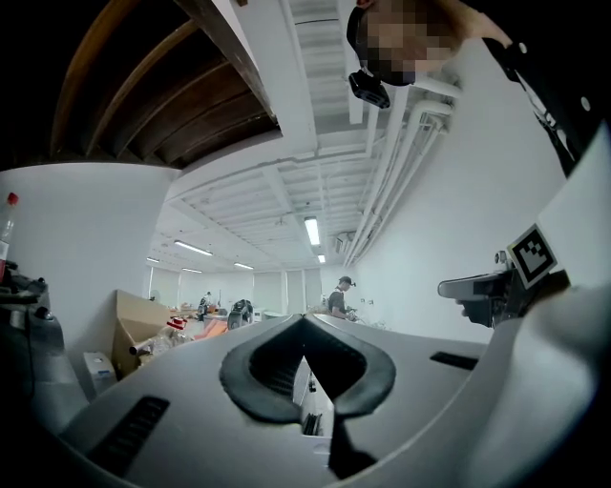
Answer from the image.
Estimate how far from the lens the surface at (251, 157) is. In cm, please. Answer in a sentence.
The camera is 118 cm from the surface at (251, 157).
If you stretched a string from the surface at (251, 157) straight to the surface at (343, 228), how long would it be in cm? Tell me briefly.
roughly 265 cm
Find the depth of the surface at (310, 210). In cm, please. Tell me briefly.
Maybe 226 cm.
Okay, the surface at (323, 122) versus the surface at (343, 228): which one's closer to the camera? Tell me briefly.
The surface at (323, 122), by the look of it.
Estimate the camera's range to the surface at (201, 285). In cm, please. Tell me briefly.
Roughly 471 cm.
